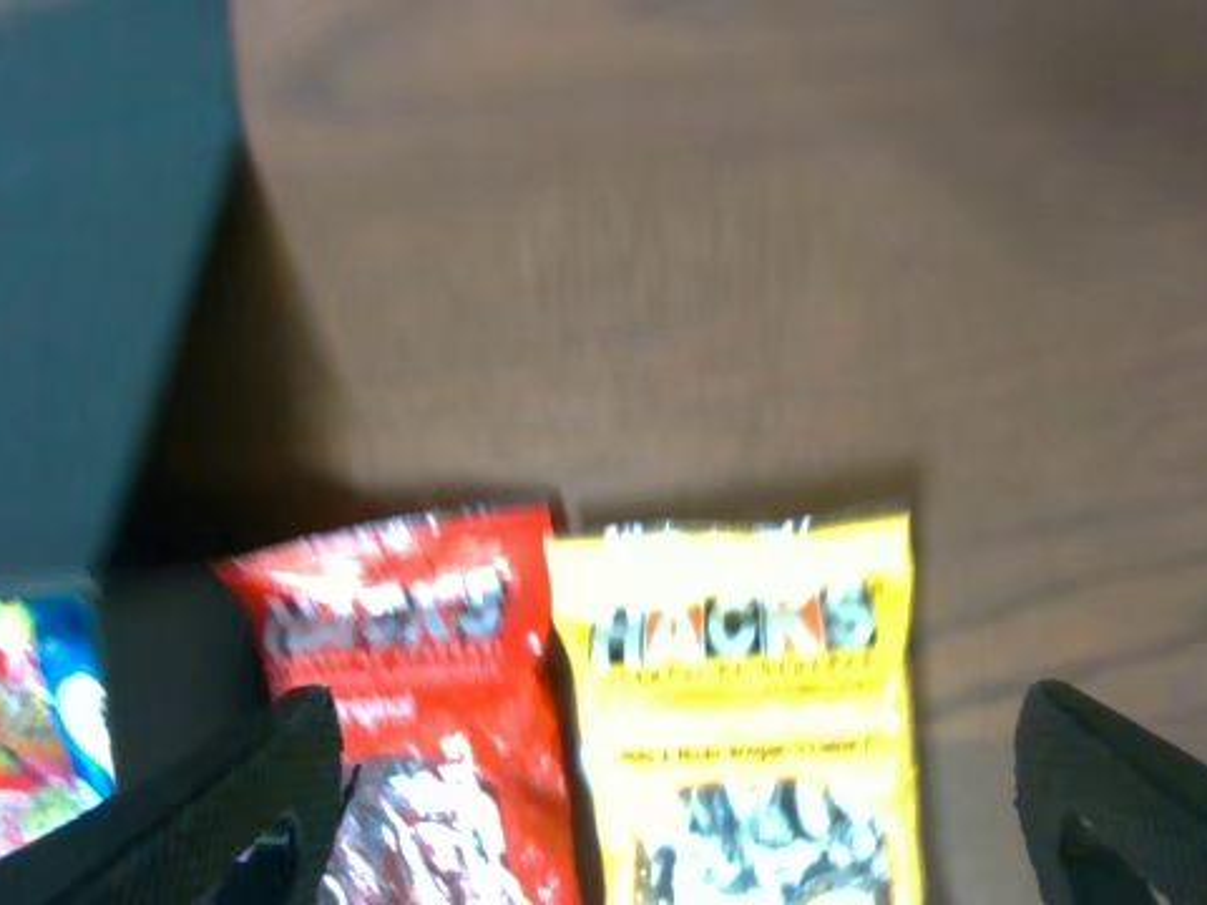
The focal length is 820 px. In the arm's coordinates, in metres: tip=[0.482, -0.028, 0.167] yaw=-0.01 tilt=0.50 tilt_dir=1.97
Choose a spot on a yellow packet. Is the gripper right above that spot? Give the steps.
Yellow packet: at (733, 629)
Going straight down, the gripper lands at: (780, 578)
Error right in the image ≈ -0.014 m
Error up in the image ≈ -0.015 m
Image right, in the arm's axes = (cos(yaw), sin(yaw)) = (cos(-0.01), sin(-0.01)) = (1.000, -0.010)
Image up, in the arm's axes = (-sin(yaw), cos(yaw)) = (0.010, 1.000)
Move = error right × image right + error up × image up = -0.014 × (1.000, -0.010) + (-0.015) × (0.010, 1.000) = (-0.014, -0.015) m
Target = tip + move = (0.482, -0.028) + (-0.014, -0.015) = (0.468, -0.043) m
Length of the move = √((-0.014)² + (-0.015)²) = 0.021 m
Lined up (within 0.02 m)? 0.021 ≥ 0.02, so no
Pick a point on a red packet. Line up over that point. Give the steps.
Red packet: at (398, 604)
Going straight down, the gripper lands at: (780, 578)
Error right in the image ≈ -0.128 m
Error up in the image ≈ -0.013 m
Image right, in the arm's axes = (cos(yaw), sin(yaw)) = (cos(-0.01), sin(-0.01)) = (1.000, -0.010)
Image up, in the arm's axes = (-sin(yaw), cos(yaw)) = (0.010, 1.000)
Move = error right × image right + error up × image up = -0.128 × (1.000, -0.010) + (-0.013) × (0.010, 1.000) = (-0.128, -0.012) m
Target = tip + move = (0.482, -0.028) + (-0.128, -0.012) = (0.354, -0.040) m
Length of the move = √((-0.128)² + (-0.012)²) = 0.129 m
Lined up to begin with (within 0.02 m)? 0.129 ≥ 0.02, so no
